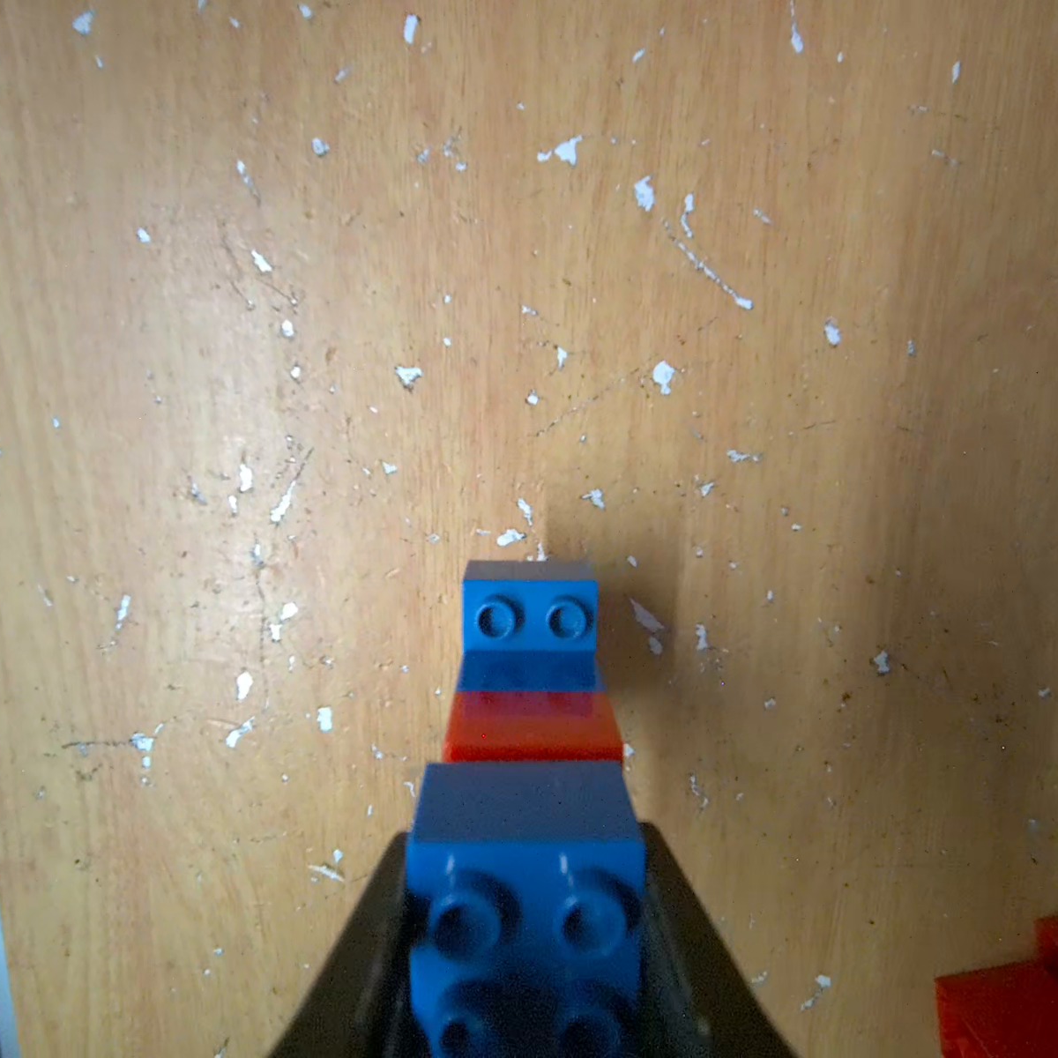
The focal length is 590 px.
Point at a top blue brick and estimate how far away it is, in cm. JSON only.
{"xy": [532, 604], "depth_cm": 13.5}
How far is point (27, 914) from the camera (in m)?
0.220
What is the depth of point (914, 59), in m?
0.166
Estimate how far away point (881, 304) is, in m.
0.178
